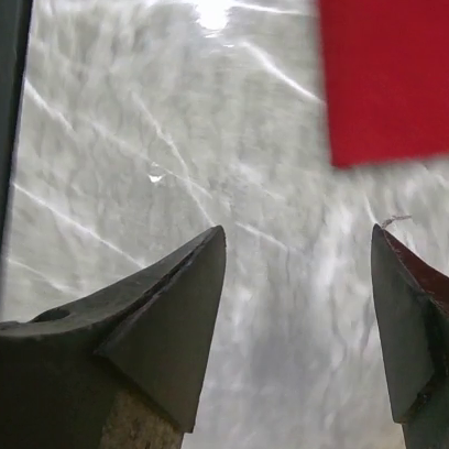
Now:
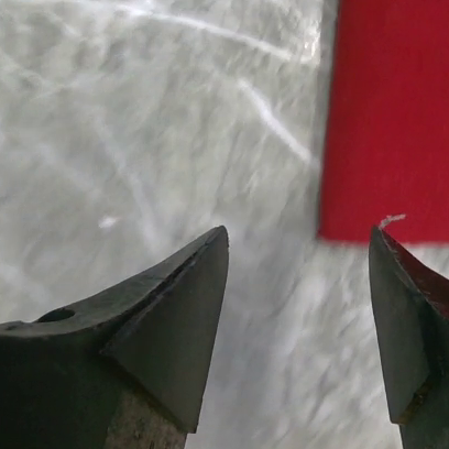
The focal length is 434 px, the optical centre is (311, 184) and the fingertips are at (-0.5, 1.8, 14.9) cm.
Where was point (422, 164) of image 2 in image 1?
[413, 81]
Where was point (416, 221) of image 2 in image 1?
[420, 135]
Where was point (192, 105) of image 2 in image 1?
[206, 69]
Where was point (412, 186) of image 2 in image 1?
[408, 103]
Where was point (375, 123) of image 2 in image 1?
[363, 51]
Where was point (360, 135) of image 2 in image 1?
[351, 65]
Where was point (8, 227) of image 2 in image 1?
[83, 193]
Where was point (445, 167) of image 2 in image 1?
[436, 79]
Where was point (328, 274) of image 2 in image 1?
[352, 202]
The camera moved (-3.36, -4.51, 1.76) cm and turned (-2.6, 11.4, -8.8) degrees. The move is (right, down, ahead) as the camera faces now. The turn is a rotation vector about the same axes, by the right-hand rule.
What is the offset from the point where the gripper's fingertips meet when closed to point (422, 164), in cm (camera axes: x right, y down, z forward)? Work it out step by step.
Match in image 1: (413, 81)
Lens distortion: small
With the camera's turn undone = (413, 81) rotated by (2.6, -11.4, 8.8) degrees = (341, 73)
Disparity in y = 73 − 164 = -91 px
Pixels from centre = 73 − 184 = -111 px
Depth = (focal length × move down − pixels from centre × move ahead) ÷ disparity = (434 × (-4.51) − (-111) × 1.76) ÷ (-91) = (-1957.34 − (-195.36)) ÷ (-91) = -1761.98 ÷ (-91) = 19.4 cm
Right of the camera = (x − centre x) × depth ÷ focal length = (422 − 311) × 19.4 ÷ 434 = 5.0 cm
Down from the camera = (y − centre y) × depth ÷ focal length = (164 − 184) × 19.4 ÷ 434 = -0.9 cm
From the fingertips = (right, down, depth) − fingertips = (5.0, -0.9, 19.4) − (-0.5, 1.8, 14.9) = (5.5, -2.7, 4.5) cm
Would closing now pinch that exact spot? no
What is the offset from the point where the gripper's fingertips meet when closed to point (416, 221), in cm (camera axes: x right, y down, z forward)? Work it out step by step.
Match in image 1: (420, 135)
Lens distortion: small
With the camera's turn undone = (420, 135) rotated by (2.6, -11.4, 8.8) degrees = (340, 127)
Disparity in y = 127 − 221 = -94 px
Pixels from centre = 127 − 184 = -57 px
Depth = (focal length × move down − pixels from centre × move ahead) ÷ disparity = (434 × (-4.51) − (-57) × 1.76) ÷ (-94) = (-1957.34 − (-100.32)) ÷ (-94) = -1857.02 ÷ (-94) = 19.8 cm
Right of the camera = (x − centre x) × depth ÷ focal length = (416 − 311) × 19.8 ÷ 434 = 4.8 cm
Down from the camera = (y − centre y) × depth ÷ focal length = (221 − 184) × 19.8 ÷ 434 = 1.7 cm
From the fingertips = (right, down, depth) − fingertips = (4.8, 1.7, 19.8) − (-0.5, 1.8, 14.9) = (5.3, -0.1, 4.9) cm
Would closing now pinch that exact spot? no
